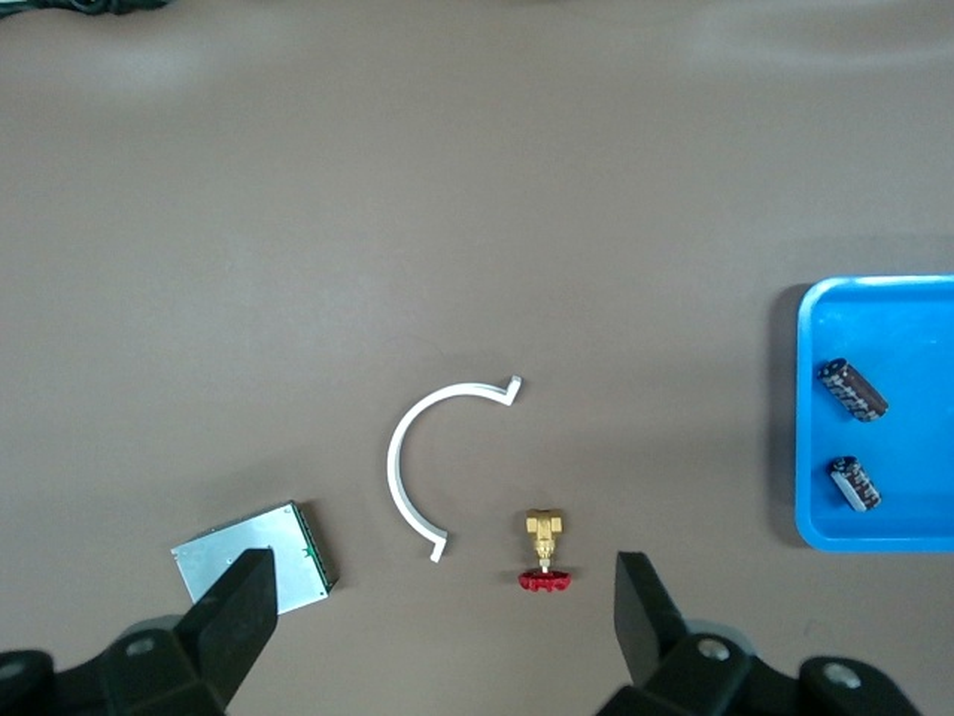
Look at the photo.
camera range to the white curved clip	55.7 cm
the white curved clip lateral offset	Right 2.3 cm
